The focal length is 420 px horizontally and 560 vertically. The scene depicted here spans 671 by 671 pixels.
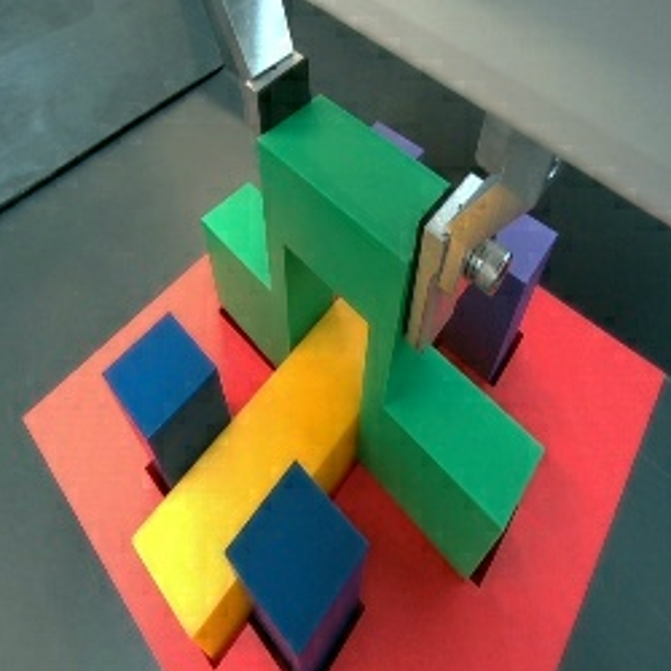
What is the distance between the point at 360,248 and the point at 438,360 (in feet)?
0.204

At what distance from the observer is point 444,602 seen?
0.164 m

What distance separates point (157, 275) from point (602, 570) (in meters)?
0.321

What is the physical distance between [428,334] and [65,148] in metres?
0.386

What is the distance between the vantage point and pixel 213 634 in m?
0.148

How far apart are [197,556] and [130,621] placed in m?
0.098

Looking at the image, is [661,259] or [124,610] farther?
[661,259]

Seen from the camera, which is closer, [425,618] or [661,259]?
[425,618]

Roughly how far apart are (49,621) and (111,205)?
0.811 feet

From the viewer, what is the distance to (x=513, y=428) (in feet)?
0.522

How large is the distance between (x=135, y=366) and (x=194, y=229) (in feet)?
0.688

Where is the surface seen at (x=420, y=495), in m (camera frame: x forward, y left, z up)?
(0.168, -0.034, -0.048)

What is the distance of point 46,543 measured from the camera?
0.739 feet

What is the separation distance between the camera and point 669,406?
26.8 cm

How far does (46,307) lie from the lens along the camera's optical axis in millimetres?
302

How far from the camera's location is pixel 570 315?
232mm

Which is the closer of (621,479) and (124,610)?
(621,479)

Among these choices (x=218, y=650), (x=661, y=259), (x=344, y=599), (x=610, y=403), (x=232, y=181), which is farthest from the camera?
(x=232, y=181)

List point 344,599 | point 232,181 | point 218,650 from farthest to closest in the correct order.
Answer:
point 232,181 > point 218,650 > point 344,599

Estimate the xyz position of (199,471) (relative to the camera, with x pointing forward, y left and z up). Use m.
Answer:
(0.159, 0.052, -0.039)

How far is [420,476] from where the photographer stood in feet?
0.532

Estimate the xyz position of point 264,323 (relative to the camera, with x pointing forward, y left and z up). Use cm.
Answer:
(20.5, 3.5, 0.4)

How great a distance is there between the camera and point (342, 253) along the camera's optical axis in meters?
0.138
